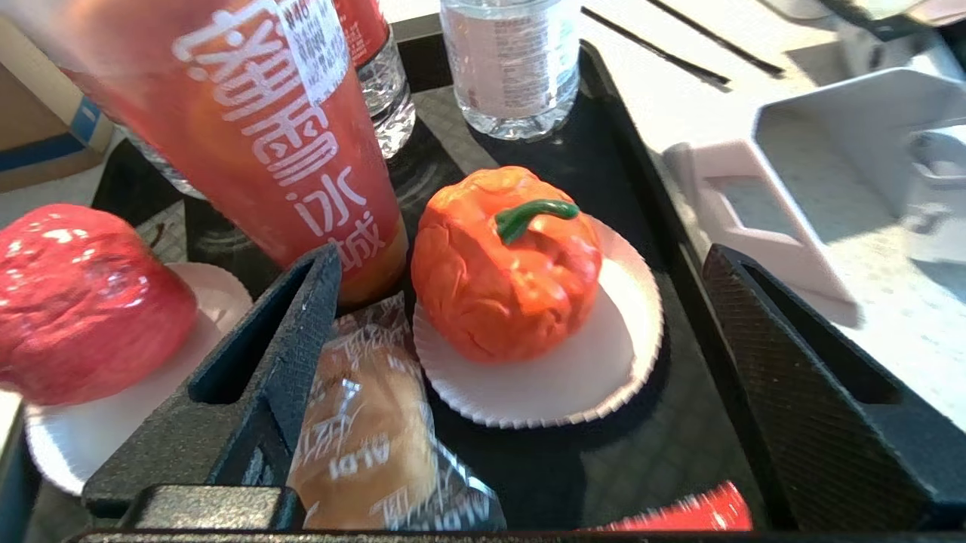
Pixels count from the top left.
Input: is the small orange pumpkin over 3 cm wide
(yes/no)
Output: yes
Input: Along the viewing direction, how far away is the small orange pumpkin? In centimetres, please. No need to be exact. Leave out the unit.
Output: 17
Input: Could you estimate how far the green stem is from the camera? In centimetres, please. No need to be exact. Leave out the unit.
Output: 17
